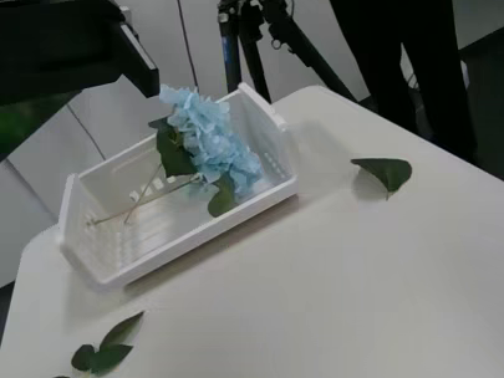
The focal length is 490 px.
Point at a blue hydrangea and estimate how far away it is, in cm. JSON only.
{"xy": [210, 139], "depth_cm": 74.5}
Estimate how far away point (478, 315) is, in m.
0.468
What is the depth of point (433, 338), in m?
0.468
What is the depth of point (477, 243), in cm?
54.0
